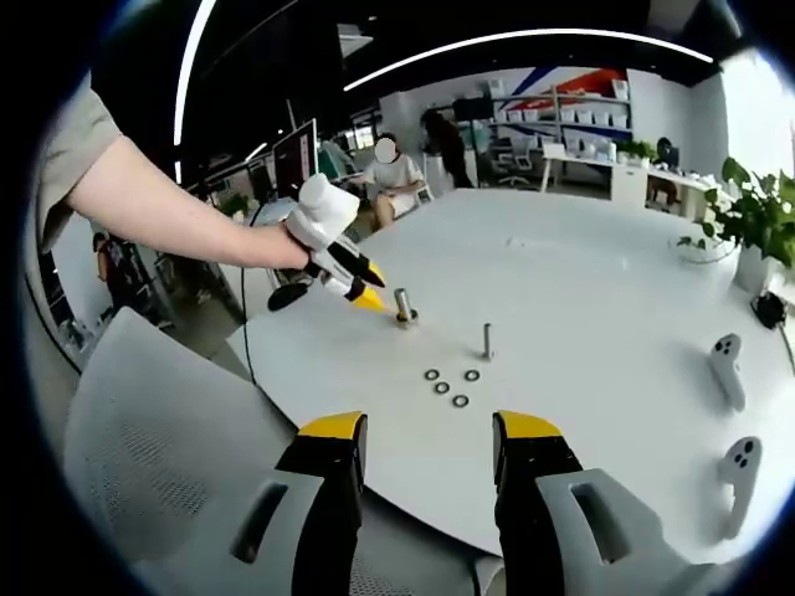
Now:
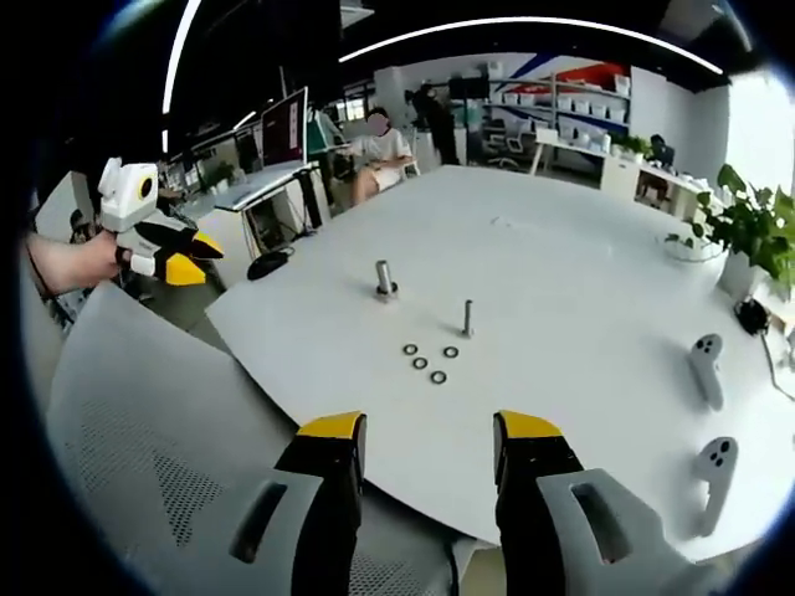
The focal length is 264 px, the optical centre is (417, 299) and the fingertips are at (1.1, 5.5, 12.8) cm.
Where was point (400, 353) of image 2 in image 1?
[422, 378]
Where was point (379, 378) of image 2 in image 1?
[402, 403]
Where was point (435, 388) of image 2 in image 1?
[457, 411]
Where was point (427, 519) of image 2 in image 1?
[446, 537]
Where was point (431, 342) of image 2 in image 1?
[452, 366]
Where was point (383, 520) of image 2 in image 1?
[403, 539]
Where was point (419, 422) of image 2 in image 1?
[441, 446]
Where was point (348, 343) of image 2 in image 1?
[370, 370]
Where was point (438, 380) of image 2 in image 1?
[460, 404]
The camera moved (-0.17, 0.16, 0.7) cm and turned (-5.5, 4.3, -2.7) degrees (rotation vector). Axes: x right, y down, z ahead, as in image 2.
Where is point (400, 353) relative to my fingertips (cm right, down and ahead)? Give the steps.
Same point in image 1: (422, 378)
Lens distortion: small
Corrected for the turn = (422, 378) rotated by (5.5, -4.3, 2.7) degrees = (399, 351)
Disparity in y = 351 − 353 = -2 px, too small to triangulate
Estimated depth ≈ 33.3 cm
Right of the camera = (x − centre x) × depth ÷ focal length = (400 − 417) × 33.3 ÷ 264 = -2.1 cm
Down from the camera = (y − centre y) × depth ÷ focal length = (353 − 299) × 33.3 ÷ 264 = 6.8 cm
From the fingertips = (right, down, depth) − fingertips = (-2.1, 6.8, 33.3) − (1.1, 5.5, 12.8) = (-3.2, 1.3, 20.5) cm
Between the fingers? no
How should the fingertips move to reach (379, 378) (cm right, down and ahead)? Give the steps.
Same point in image 1: (402, 403)
Lens distortion: small
Corrected for the turn = (402, 403) rotated by (5.5, -4.3, 2.7) degrees = (379, 374)
Disparity in y = 374 − 378 = -4 px, too small to triangulate
Estimated depth ≈ 30.6 cm
Right of the camera ≈ -4.6 cm
Down from the camera ≈ 9.5 cm
From the fingertips = (right, down, depth) − fingertips = (-4.6, 9.5, 30.6) − (1.1, 5.5, 12.8) = (-5.7, 4.0, 17.8) cm
Between the fingers? no
